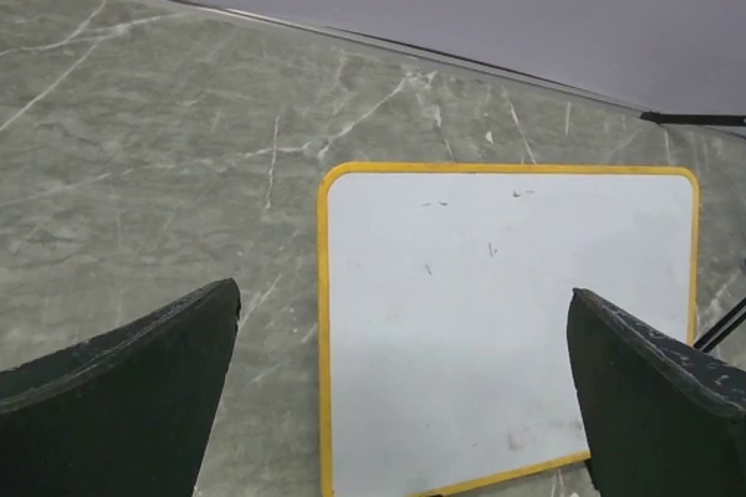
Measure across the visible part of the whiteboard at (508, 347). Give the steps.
Real size ≈ 21.0 cm
Endpoints: (508, 165), (508, 478)
Size in the image = 478 - 165 = 313 px
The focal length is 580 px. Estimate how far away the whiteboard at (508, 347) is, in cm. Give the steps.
Distance = focal length · real size / size in the image = 580 · 21.0 / 313 = 38.9 cm
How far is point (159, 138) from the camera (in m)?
0.471
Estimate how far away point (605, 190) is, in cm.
40.5
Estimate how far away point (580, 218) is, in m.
0.398
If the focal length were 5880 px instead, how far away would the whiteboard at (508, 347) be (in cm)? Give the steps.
Distance = focal length · real size / size in the image = 5880 · 21.0 / 313 = 394.5 cm
